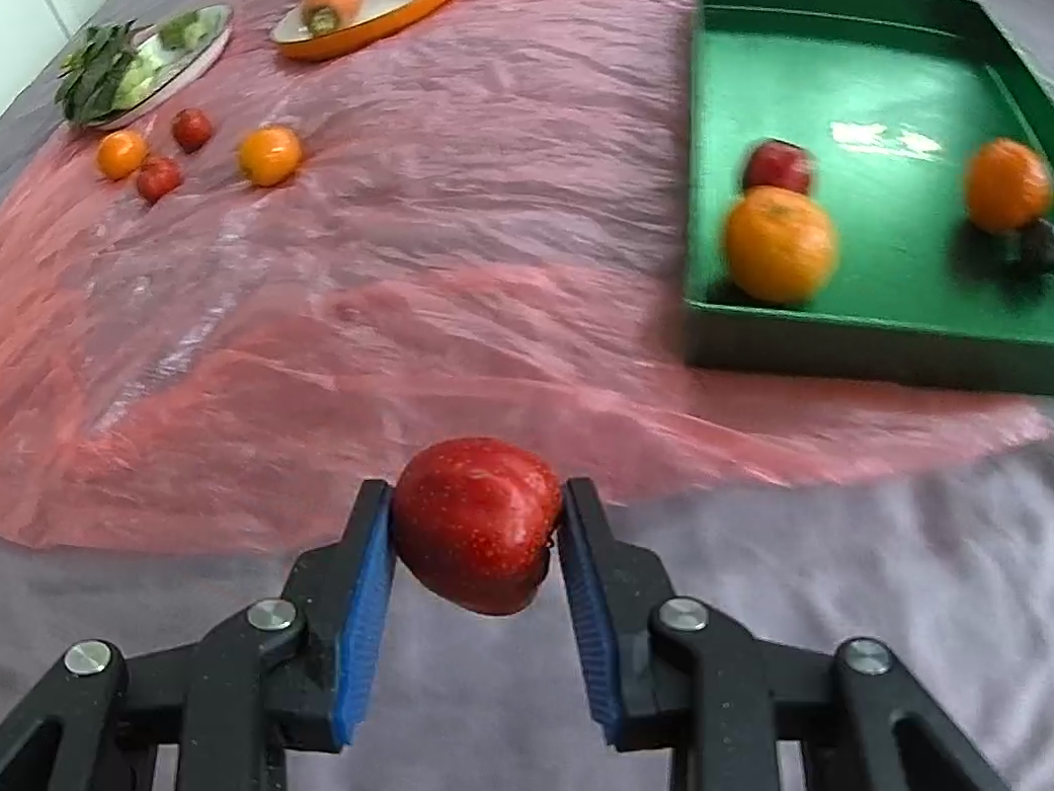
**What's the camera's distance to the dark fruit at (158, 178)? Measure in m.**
It's 0.371 meters away.

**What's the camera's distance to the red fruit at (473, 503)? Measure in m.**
It's 0.101 meters away.

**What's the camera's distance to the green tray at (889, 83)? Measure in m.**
It's 0.284 meters away.

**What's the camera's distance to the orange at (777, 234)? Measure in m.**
It's 0.199 meters away.

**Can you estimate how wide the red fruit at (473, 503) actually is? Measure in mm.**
I'd put it at 28 millimeters.

